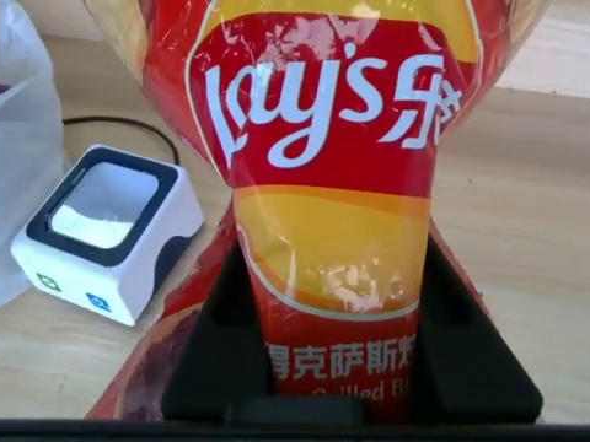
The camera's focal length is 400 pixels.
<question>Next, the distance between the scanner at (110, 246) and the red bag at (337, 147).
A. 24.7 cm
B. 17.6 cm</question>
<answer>A</answer>
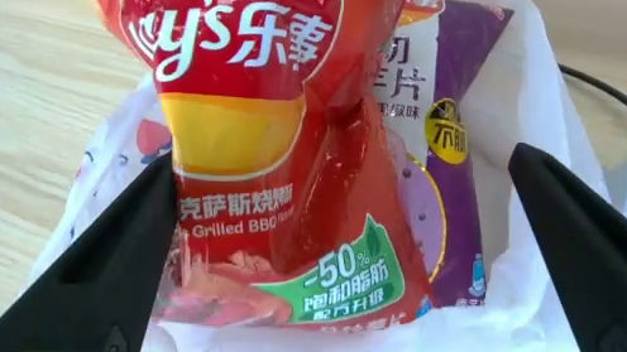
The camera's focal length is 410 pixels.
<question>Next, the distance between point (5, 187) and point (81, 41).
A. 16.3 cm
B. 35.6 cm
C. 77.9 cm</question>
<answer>A</answer>
